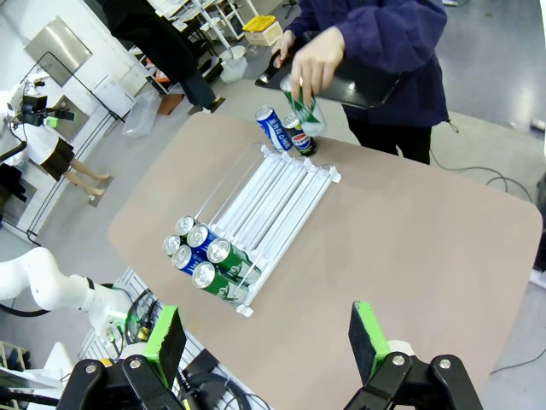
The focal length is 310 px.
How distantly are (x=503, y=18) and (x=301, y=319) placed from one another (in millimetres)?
3065

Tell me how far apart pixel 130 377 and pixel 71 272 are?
328.0 cm

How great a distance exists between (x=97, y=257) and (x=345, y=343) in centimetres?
264.2

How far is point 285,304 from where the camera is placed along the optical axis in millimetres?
620

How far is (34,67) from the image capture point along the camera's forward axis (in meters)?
2.73

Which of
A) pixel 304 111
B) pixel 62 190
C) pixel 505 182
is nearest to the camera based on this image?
pixel 304 111

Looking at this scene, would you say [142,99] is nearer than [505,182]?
No

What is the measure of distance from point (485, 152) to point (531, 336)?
1.01m

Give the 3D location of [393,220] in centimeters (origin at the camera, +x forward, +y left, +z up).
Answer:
(60.4, -24.4, -1.7)

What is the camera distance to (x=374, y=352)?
0.326ft

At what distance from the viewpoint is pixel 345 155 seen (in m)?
0.73

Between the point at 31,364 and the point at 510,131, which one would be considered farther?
the point at 31,364

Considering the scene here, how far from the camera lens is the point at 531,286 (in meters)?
1.05

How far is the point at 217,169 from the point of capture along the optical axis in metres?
0.92

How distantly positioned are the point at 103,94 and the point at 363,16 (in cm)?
355.6

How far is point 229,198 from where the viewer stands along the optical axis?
0.83 meters

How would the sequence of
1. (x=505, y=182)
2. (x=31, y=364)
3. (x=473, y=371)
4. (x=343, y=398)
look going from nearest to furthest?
(x=473, y=371) < (x=343, y=398) < (x=505, y=182) < (x=31, y=364)

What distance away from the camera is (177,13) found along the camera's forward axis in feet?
8.51

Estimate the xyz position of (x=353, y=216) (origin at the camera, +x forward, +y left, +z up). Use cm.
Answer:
(64.8, -16.9, -0.9)

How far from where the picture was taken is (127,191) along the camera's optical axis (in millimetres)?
2748

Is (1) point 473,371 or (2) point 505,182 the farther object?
(2) point 505,182

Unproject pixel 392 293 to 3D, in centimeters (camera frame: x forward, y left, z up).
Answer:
(53.7, -21.9, -15.0)

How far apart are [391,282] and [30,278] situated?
2.945 feet
